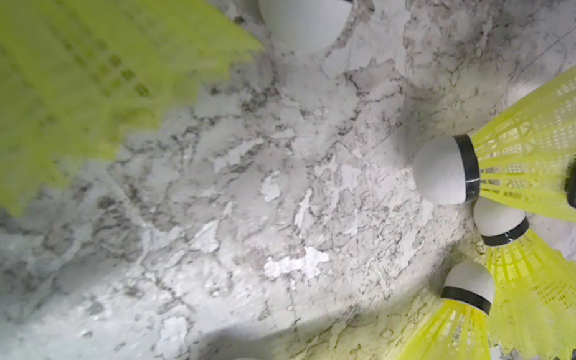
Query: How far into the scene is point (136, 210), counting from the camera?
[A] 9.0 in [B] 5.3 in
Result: [B] 5.3 in
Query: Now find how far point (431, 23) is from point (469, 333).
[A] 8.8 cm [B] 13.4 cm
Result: [B] 13.4 cm
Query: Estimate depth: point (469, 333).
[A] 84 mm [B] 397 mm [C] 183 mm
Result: [C] 183 mm
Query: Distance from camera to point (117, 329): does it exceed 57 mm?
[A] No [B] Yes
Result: [B] Yes
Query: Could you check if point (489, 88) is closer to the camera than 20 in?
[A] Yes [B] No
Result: [A] Yes
